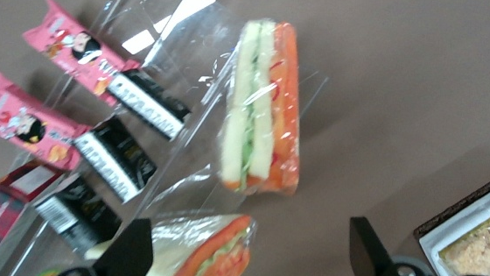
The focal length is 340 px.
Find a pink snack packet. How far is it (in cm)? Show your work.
Position in the image: (21, 121)
Opposite edges: (21, 145), (44, 107)
Size in pixels = √((44 − 21)² + (145 − 107)²) = 44 px
Actual size ≈ 4.9 cm
Distance = focal length × actual size ÷ size in pixels = 340 × 4.9 ÷ 44 = 37.9 cm
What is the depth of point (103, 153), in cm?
30.5
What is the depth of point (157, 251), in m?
0.262
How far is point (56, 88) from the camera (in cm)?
42.9
